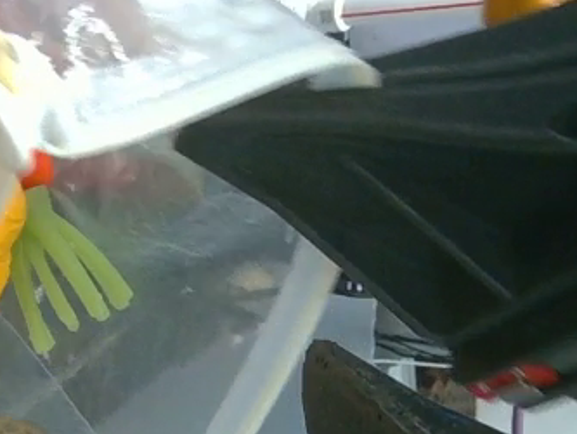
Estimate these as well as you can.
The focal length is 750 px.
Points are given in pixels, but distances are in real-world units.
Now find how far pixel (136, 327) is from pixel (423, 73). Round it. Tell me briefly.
Close to 13 centimetres.
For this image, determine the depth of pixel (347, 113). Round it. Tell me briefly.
I'd estimate 16 centimetres.
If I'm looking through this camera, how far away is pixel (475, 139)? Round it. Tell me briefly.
Estimated at 15 centimetres.
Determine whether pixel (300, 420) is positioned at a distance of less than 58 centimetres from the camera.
no
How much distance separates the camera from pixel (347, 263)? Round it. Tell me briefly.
Roughly 18 centimetres from the viewpoint.
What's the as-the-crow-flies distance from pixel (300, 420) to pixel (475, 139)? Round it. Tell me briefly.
About 67 centimetres apart.
